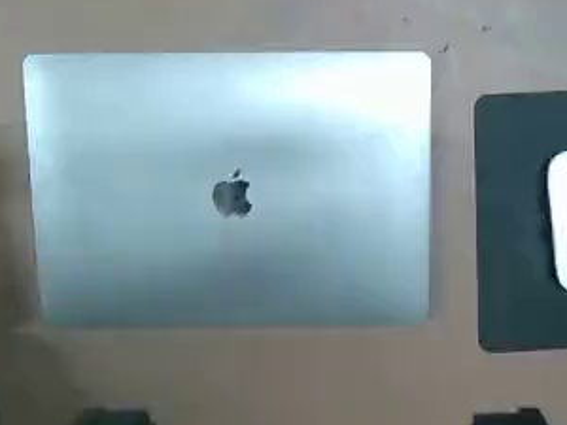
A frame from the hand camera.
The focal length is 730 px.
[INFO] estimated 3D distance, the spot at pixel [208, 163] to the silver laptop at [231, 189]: 0.026 m
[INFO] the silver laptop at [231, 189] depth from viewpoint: 0.568 m
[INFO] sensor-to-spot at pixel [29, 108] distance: 0.569 m
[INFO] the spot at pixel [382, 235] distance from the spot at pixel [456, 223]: 0.059 m
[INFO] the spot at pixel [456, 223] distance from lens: 0.564 m
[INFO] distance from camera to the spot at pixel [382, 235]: 0.565 m
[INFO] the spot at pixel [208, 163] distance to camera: 0.565 m
